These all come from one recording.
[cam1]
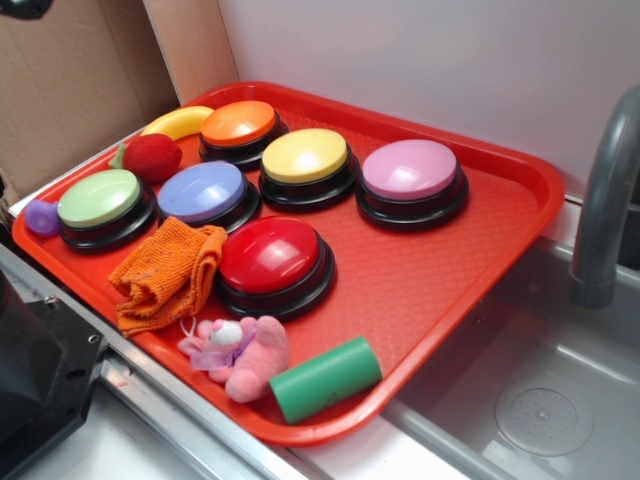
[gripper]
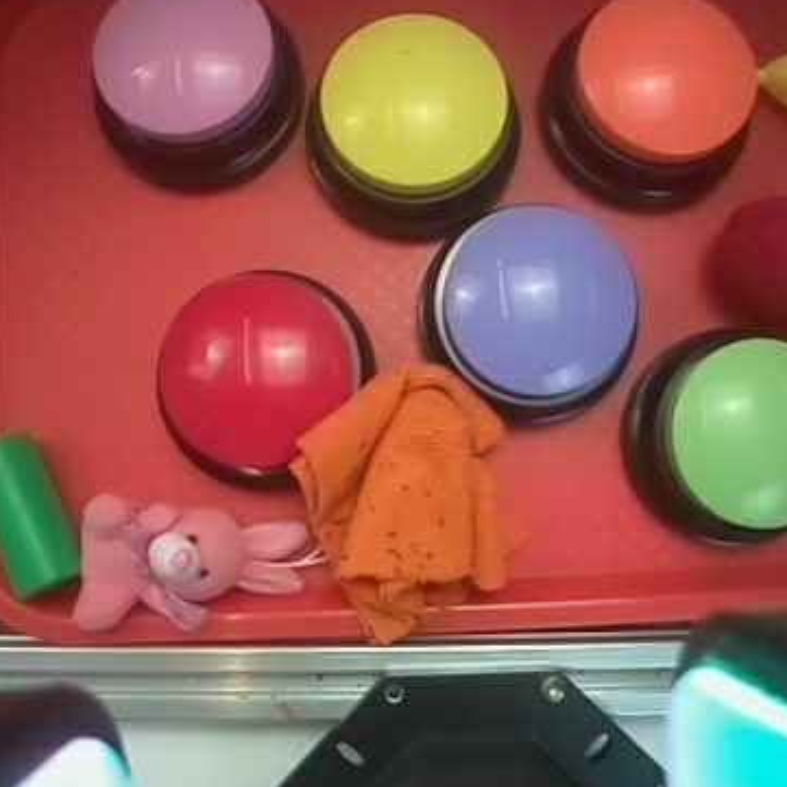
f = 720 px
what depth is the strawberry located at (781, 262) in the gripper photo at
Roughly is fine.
26 cm.
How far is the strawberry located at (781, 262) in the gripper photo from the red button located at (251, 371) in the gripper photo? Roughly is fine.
20 cm.
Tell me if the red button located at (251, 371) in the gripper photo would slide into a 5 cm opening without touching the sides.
No.
